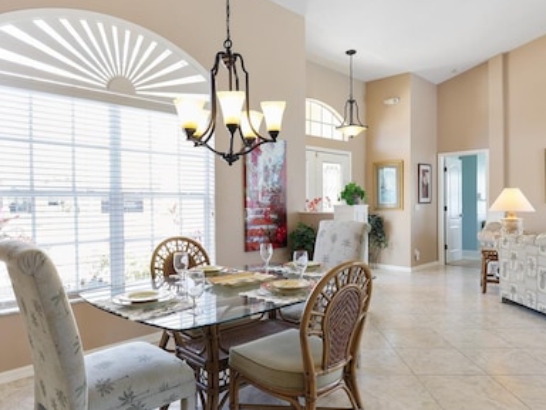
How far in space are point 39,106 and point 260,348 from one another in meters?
2.34

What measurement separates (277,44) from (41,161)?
284cm

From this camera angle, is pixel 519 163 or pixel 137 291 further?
pixel 519 163

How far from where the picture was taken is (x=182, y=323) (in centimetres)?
171

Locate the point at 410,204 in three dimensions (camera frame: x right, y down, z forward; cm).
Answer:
(239, 0, 719)

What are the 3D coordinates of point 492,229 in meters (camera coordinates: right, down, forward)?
(3.26, 0.38, 6.10)

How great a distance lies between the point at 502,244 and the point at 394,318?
5.46 ft

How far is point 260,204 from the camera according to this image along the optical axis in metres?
4.46

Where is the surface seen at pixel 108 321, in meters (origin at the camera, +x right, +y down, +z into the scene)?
(-1.33, 0.94, 3.28)

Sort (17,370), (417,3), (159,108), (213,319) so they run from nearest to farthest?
1. (213,319)
2. (17,370)
3. (159,108)
4. (417,3)

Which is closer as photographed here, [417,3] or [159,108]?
[159,108]

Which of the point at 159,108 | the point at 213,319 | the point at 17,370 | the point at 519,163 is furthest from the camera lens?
the point at 519,163

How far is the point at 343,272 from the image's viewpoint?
70.1 inches

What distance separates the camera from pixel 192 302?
202 cm

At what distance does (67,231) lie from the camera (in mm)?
3088

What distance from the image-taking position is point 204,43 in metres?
3.97

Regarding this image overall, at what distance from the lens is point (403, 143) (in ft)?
24.0

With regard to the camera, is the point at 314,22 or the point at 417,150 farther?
the point at 417,150

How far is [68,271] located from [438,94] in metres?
7.21

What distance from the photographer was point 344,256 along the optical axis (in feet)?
10.6

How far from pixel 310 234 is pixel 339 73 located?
3.84 m

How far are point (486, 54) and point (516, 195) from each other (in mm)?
2612

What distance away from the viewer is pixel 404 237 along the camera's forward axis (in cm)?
723
